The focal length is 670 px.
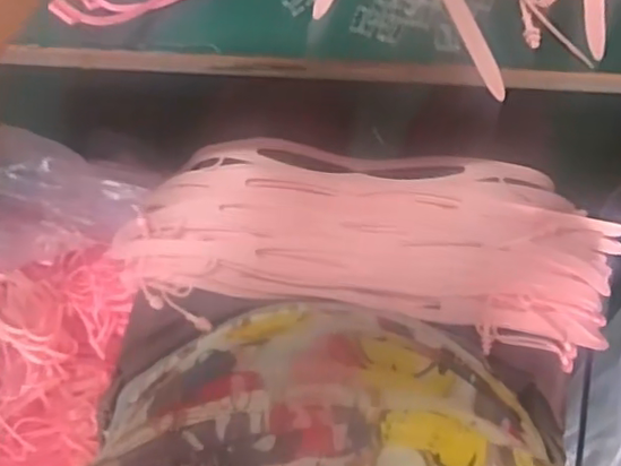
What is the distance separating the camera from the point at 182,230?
0.55 metres

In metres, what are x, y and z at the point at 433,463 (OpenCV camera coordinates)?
(0.058, 0.107, 0.312)

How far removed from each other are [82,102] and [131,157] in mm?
131

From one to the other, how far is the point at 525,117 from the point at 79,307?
684 mm

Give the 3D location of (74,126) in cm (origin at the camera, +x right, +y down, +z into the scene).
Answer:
(-37.5, -17.0, 107.3)

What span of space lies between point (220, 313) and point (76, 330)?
59.4 centimetres

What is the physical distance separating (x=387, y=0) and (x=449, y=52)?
55mm

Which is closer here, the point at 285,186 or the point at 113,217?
the point at 285,186

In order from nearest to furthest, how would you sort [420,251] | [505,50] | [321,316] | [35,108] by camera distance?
[505,50] → [321,316] → [420,251] → [35,108]

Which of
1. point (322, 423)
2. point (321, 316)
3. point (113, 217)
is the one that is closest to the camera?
point (322, 423)

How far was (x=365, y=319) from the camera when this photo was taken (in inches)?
19.07

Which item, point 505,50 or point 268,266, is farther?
point 268,266

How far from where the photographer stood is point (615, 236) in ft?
1.96

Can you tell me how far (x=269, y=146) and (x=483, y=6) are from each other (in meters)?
0.22

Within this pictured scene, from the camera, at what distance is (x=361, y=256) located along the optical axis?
53.7 cm

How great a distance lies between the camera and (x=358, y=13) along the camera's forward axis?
0.45m

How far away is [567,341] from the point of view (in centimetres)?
53.9

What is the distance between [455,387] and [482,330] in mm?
88

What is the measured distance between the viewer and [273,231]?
537mm

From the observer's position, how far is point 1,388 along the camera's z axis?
96.8 centimetres

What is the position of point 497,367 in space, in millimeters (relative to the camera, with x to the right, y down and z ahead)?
(143, 103, 513)

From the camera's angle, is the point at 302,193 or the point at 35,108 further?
the point at 35,108

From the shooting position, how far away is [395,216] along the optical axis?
55.3cm
